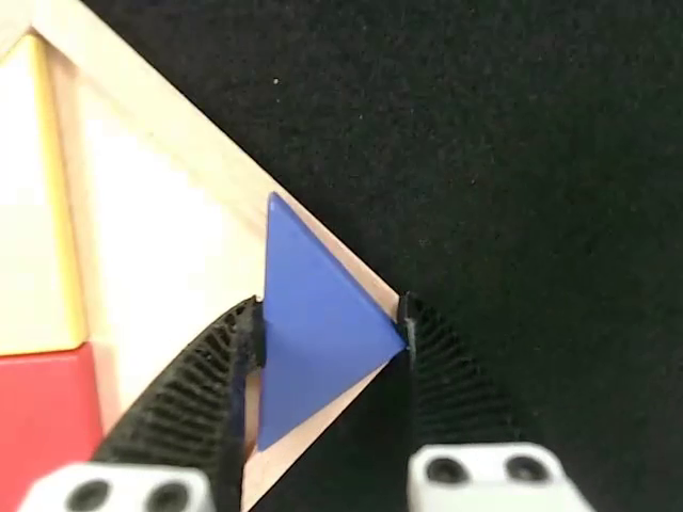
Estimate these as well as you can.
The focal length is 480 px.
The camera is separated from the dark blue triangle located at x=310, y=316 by 117 millimeters.
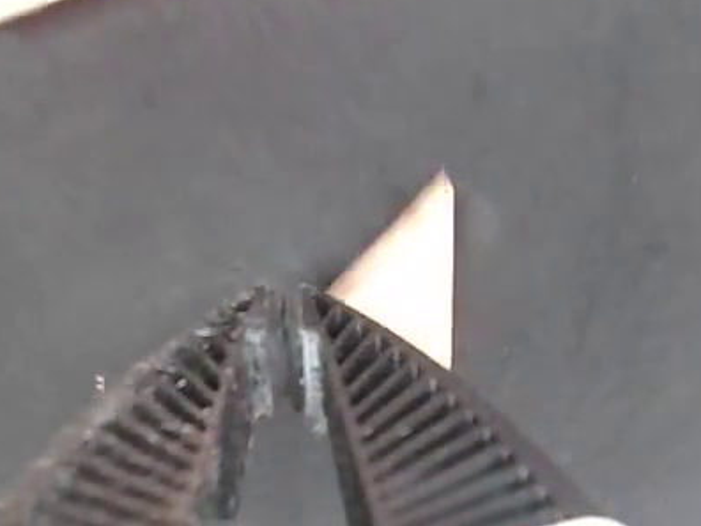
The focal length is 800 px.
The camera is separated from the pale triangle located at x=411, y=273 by 143 millimeters.
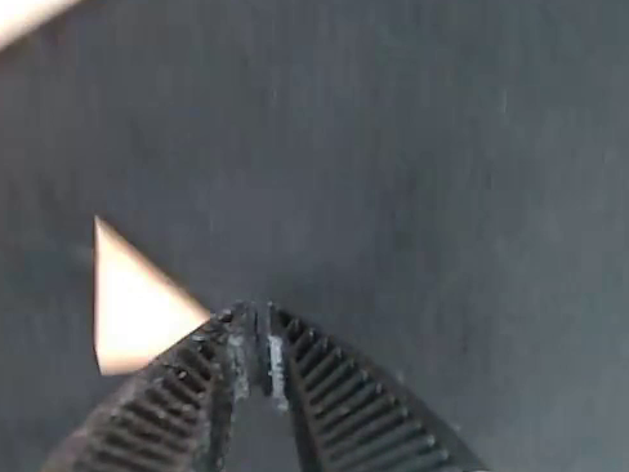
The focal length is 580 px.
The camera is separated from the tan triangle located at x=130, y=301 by 148 millimeters.
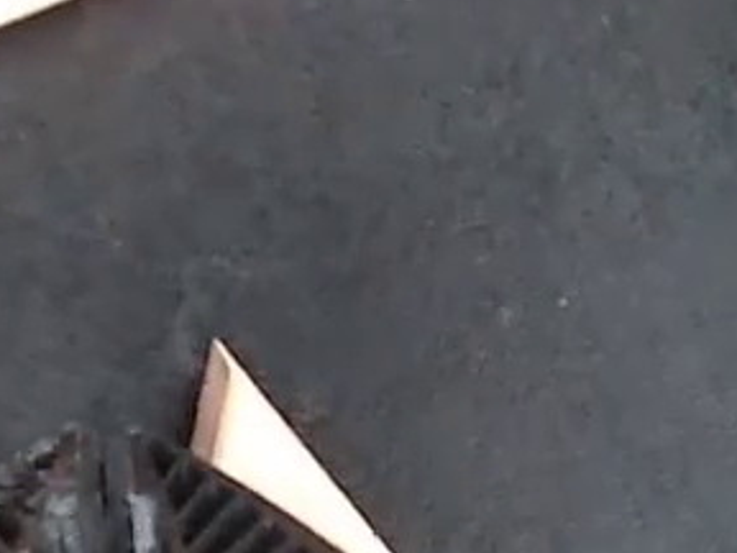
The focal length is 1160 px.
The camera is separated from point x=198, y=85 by 122 millimeters.
